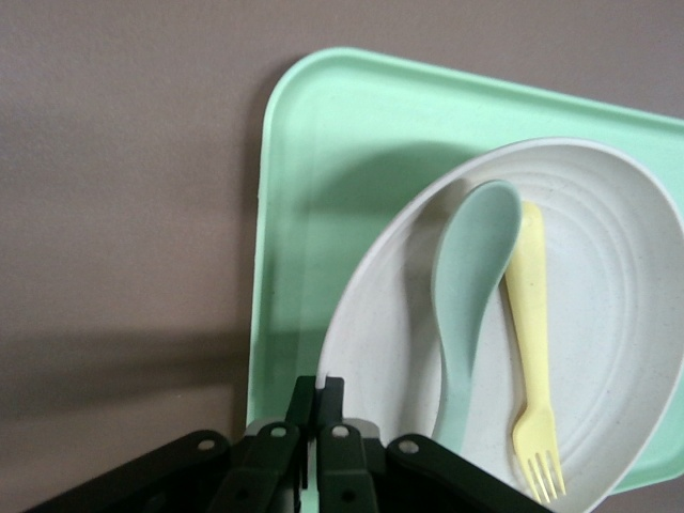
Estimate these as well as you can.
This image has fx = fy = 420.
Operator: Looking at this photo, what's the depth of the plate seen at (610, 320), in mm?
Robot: It's 212mm away.
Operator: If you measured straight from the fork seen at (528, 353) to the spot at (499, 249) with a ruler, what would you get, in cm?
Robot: Looks like 6.6cm.
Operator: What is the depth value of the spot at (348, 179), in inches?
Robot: Close to 7.3in.
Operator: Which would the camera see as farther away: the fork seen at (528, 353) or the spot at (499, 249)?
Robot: The fork seen at (528, 353) is deeper.
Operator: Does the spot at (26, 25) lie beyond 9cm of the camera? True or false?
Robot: True.
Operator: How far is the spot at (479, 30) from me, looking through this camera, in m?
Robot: That's 0.195m.
